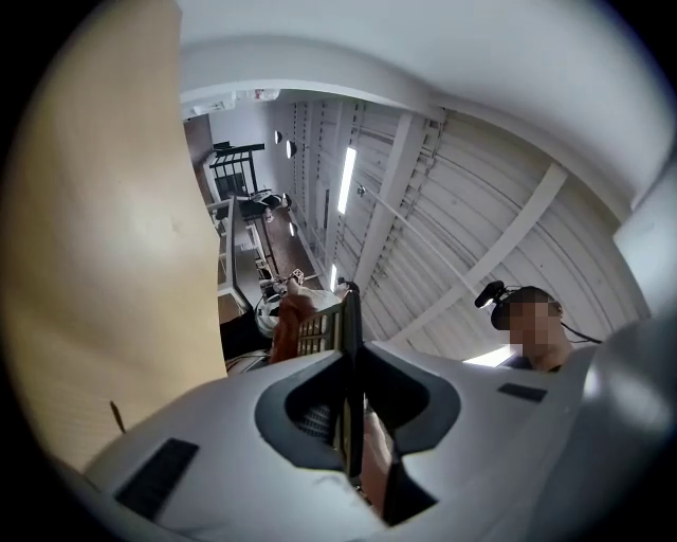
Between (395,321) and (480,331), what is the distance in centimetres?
191.1

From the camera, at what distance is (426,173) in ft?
5.77

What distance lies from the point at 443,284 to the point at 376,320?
247.9 centimetres

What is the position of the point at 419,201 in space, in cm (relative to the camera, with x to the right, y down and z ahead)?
(95.6, -90.1, 202.6)

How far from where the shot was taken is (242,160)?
7.929 feet

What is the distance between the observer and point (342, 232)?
4.28 metres

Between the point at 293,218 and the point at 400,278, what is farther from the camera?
the point at 293,218

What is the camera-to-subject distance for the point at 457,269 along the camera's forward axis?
1807 millimetres

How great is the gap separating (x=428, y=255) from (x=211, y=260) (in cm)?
238.9

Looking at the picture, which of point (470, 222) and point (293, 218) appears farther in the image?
point (293, 218)

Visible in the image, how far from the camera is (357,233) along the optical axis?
365.7cm

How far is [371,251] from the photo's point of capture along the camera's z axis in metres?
3.03

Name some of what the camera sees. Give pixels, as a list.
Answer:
- calculator (353, 322)

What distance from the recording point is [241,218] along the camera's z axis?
4.945 ft

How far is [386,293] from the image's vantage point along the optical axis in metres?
3.40

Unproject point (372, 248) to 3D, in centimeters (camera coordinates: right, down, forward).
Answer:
(42.1, -34.2, 296.2)

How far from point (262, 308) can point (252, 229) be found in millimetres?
2730

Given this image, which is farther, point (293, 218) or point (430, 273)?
point (293, 218)
